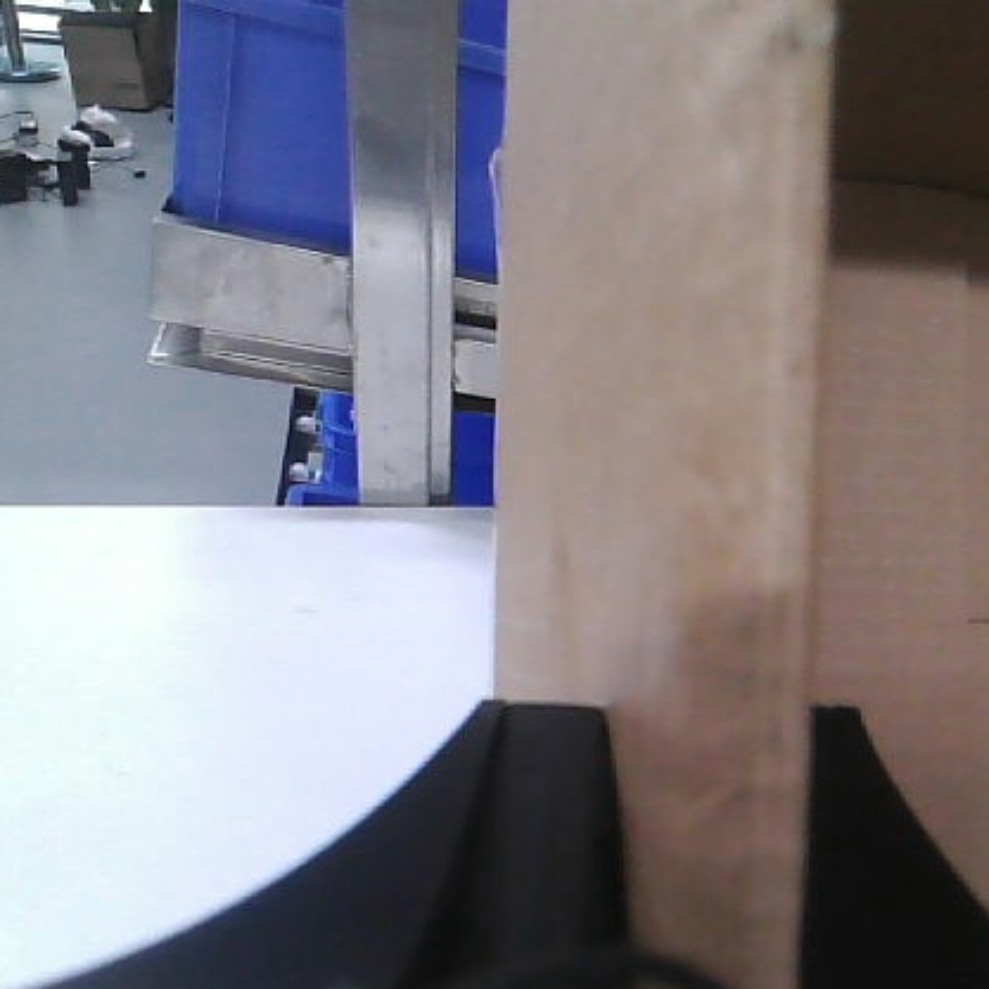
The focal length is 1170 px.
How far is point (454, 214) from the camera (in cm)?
75.3
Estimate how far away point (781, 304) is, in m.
0.080
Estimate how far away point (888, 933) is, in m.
0.076
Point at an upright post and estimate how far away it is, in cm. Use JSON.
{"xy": [404, 238], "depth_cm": 76.5}
